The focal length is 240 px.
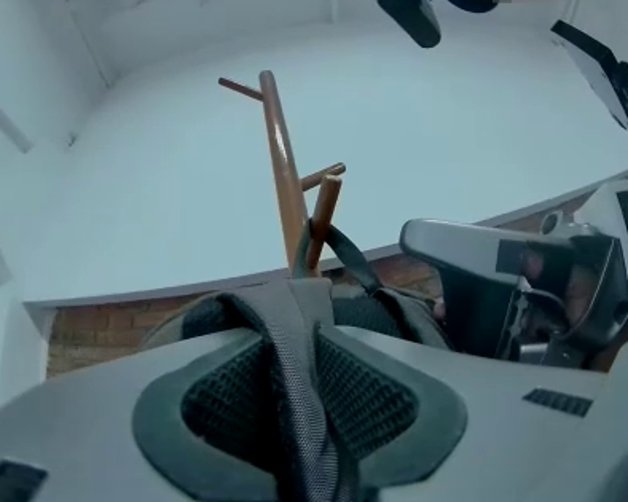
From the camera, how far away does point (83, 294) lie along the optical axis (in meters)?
0.578

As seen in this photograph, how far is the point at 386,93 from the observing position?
33.00 inches

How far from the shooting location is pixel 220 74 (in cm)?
100.6

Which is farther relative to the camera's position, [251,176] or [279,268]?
[251,176]

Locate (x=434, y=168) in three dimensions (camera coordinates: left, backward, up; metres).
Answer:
(-0.376, -0.677, 0.246)

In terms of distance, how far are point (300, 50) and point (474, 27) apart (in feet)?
4.638

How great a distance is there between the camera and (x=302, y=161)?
71.8 centimetres

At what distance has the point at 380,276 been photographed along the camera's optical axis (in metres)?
0.706

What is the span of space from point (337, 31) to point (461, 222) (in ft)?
4.679

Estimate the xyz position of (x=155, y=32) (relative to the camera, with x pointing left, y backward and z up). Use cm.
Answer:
(106.3, -100.4, 143.4)

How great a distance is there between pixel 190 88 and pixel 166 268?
1.000 metres

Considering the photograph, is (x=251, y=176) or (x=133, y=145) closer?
(x=251, y=176)

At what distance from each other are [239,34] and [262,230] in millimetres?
1556

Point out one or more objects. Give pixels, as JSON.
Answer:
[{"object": "strap", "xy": [305, 443]}]

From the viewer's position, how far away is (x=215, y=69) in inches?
40.83

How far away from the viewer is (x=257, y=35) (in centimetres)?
118.3

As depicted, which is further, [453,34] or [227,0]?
[453,34]

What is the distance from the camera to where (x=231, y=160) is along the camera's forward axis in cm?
74.2
